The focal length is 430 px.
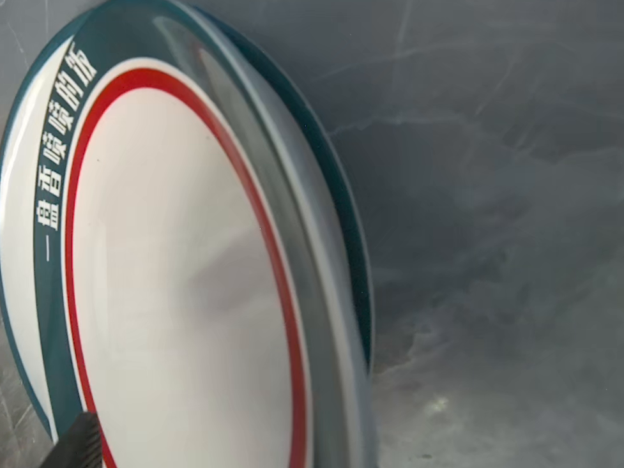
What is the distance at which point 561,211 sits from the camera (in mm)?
112

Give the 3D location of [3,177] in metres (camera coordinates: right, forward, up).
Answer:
(-0.141, 0.171, 0.024)

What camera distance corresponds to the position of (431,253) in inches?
4.88

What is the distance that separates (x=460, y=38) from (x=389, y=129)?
26 mm

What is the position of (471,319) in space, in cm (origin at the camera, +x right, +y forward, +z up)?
(3.8, 12.3, -1.9)

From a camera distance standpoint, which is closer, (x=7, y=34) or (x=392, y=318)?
(x=392, y=318)

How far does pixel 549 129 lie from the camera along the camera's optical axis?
0.360ft

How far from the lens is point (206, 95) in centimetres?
10.6

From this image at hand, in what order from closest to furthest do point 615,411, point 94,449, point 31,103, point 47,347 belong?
point 94,449 < point 615,411 < point 31,103 < point 47,347

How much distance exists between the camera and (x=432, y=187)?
0.121 meters

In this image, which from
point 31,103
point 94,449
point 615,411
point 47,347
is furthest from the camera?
point 47,347

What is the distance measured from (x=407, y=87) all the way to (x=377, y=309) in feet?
0.191

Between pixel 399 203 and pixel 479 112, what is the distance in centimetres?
2.8

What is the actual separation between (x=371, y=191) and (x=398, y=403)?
5.6 cm

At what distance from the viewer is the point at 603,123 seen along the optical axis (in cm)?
10.6

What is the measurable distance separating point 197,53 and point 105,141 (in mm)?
60

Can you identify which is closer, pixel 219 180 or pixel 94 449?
pixel 94 449

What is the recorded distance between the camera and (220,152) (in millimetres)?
117

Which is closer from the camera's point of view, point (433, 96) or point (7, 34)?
point (433, 96)

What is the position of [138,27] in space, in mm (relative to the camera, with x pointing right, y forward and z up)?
(-51, 116, 58)

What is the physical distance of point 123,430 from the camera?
16.5 centimetres

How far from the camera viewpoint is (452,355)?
0.415 feet

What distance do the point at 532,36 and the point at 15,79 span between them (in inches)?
8.52
